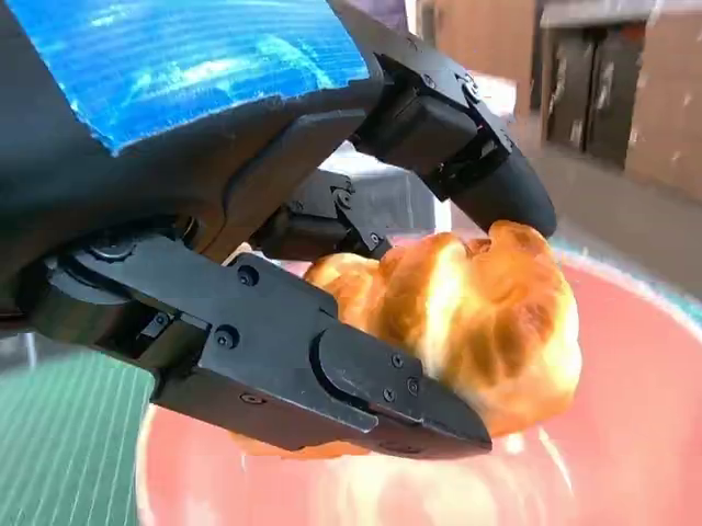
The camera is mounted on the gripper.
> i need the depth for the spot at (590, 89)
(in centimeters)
It's 248.3 centimeters away.
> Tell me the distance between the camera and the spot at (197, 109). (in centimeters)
Depth: 5.6 centimeters.
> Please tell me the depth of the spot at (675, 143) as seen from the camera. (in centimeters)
Roughly 200.6 centimeters from the viewpoint.
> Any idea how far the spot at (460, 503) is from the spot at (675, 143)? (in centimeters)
Roughly 243.6 centimeters.
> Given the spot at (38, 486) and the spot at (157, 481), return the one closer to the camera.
The spot at (157, 481) is nearer.
